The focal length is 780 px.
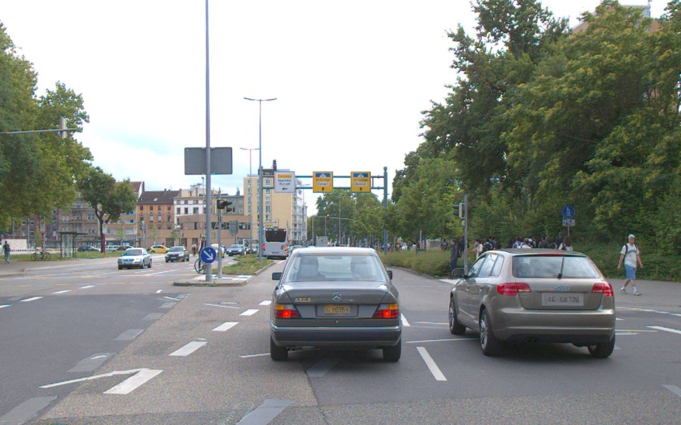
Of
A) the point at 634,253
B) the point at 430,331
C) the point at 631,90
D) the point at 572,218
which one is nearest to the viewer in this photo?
the point at 430,331

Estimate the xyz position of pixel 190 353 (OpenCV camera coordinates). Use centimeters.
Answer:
(-205, 185, 1062)

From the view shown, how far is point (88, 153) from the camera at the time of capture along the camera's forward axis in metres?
62.7

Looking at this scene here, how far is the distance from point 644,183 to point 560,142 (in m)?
10.5

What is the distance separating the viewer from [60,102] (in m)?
59.8

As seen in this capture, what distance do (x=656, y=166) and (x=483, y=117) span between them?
2241cm

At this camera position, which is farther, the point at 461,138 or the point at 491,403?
the point at 461,138

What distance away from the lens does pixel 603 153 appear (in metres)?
34.8

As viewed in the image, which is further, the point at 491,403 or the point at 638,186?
the point at 638,186

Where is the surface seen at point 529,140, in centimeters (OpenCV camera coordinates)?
(956, -348, 4006)

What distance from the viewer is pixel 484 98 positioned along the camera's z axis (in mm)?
54636

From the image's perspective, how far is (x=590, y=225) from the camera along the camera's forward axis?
36.8m

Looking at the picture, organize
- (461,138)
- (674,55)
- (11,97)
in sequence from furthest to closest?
(461,138)
(11,97)
(674,55)

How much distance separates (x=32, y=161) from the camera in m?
50.5

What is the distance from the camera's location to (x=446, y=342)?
12.1 metres

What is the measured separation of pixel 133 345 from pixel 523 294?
18.1 feet

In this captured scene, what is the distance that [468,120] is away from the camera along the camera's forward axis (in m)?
54.6

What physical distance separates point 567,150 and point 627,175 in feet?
19.8

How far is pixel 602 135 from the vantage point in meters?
40.6

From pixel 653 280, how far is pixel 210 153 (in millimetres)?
16810

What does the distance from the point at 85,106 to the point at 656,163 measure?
44.4m

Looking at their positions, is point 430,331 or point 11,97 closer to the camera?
point 430,331

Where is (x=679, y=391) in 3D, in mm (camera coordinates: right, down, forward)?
(3584, 1814, 8376)
